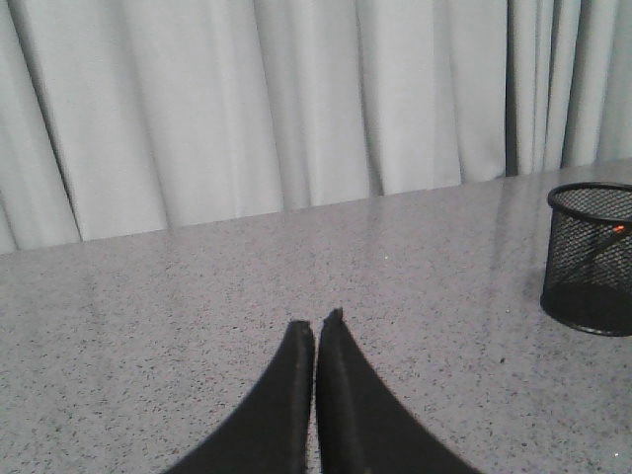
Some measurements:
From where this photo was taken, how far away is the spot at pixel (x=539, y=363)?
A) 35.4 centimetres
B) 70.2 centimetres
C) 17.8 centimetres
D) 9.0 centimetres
A
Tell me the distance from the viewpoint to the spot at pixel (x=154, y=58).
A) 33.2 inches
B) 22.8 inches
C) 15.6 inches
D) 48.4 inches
B
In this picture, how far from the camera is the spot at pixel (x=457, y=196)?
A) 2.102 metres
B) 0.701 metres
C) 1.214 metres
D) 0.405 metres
B
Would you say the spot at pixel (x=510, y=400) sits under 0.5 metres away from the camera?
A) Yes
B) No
A
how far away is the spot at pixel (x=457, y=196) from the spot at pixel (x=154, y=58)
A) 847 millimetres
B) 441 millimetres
B
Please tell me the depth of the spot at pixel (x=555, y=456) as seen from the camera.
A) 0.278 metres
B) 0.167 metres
A
